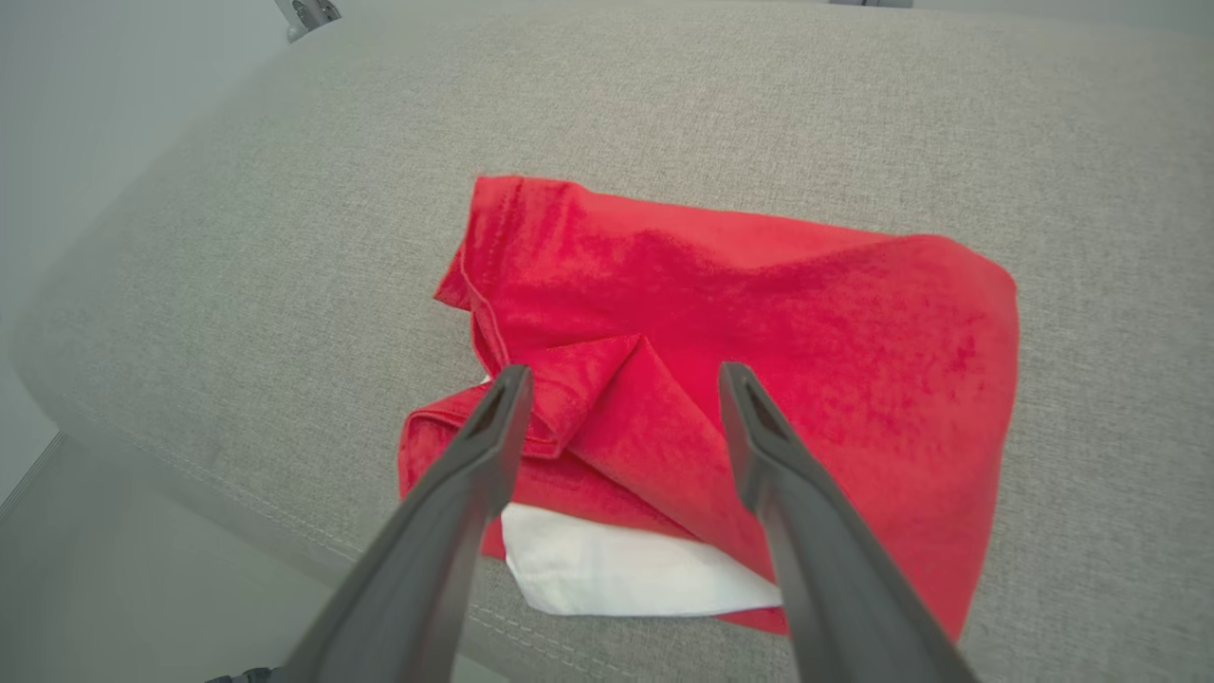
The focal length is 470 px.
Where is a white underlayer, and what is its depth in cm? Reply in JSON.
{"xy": [607, 570], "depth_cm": 17.5}
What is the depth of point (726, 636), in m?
0.176
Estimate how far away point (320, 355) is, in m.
0.260
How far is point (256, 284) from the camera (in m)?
0.295
